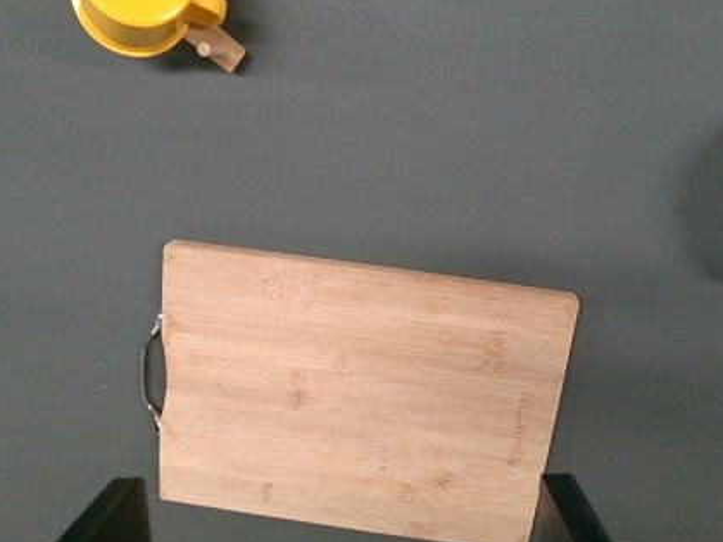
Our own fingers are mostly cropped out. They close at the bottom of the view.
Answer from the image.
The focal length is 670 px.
[request] Tell me how much farther the gripper must advance to line up with the wooden cutting board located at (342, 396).
[reply] 15.2 inches.
[request] How far is the wooden cutting board displaced sideways from the gripper fingers?
[reply] Left: 1.1 inches.
